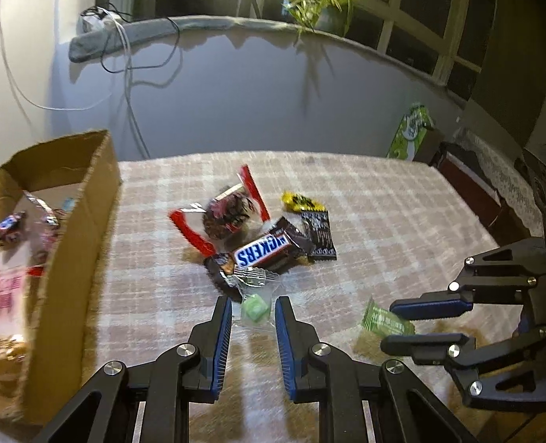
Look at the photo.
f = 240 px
| more distant of the spot at (147, 116) / the spot at (136, 247) | The spot at (147, 116). |
| nearer to lens (the spot at (79, 371) / the spot at (295, 304)) | The spot at (79, 371). |
| Distance (the spot at (295, 304), the spot at (147, 116)) | 63.1 centimetres. |
| lens-to-spot at (216, 70) distance | 53.6 centimetres. |
| greater camera distance (the spot at (376, 379), the spot at (147, 215)) | The spot at (147, 215). |
| distance between the spot at (136, 247) and the spot at (147, 215) | 3.9 centimetres. |
